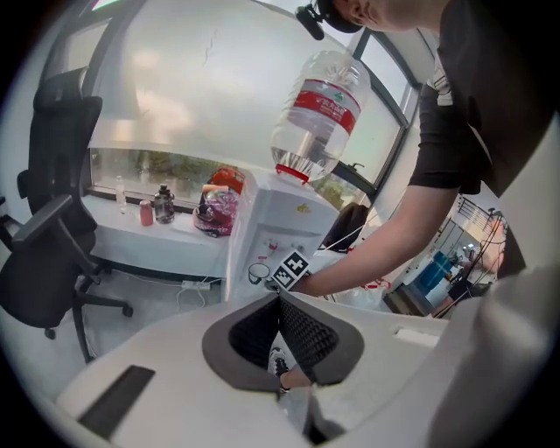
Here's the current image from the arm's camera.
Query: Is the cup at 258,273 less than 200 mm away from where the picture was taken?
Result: No
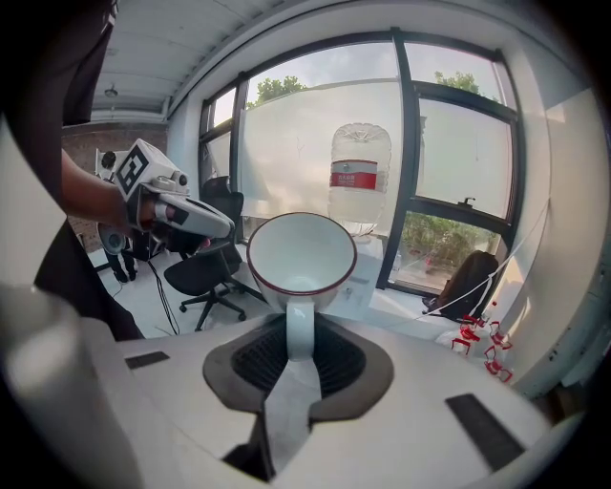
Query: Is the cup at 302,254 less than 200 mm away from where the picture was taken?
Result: Yes
